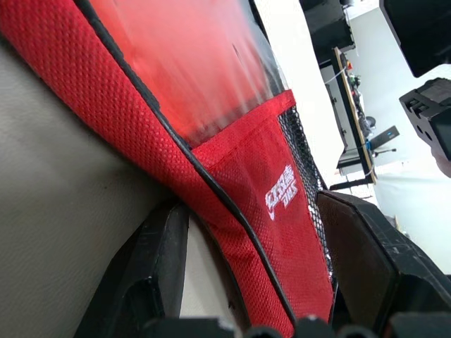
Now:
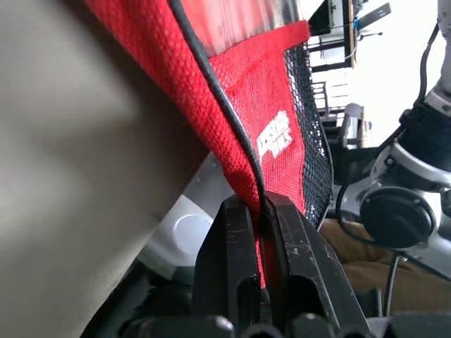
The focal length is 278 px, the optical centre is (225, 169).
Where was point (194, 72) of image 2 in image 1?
moved
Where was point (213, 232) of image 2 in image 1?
on the gripper
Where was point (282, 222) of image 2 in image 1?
on the gripper
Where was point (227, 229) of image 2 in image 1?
on the gripper
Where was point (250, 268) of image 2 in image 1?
on the gripper
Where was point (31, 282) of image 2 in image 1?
out of view
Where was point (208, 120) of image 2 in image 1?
moved
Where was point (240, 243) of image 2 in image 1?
on the gripper
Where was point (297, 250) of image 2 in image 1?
on the gripper
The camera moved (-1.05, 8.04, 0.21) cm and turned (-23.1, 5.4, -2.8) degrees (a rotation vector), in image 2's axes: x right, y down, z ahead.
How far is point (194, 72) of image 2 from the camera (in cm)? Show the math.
Same point in image 1: it moved, so can't triangulate
Depth by eye ≈ 6.3 cm
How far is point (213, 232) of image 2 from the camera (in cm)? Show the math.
Same point in image 1: it moves with the camera, so can't triangulate
Depth by eye ≈ 7.3 cm
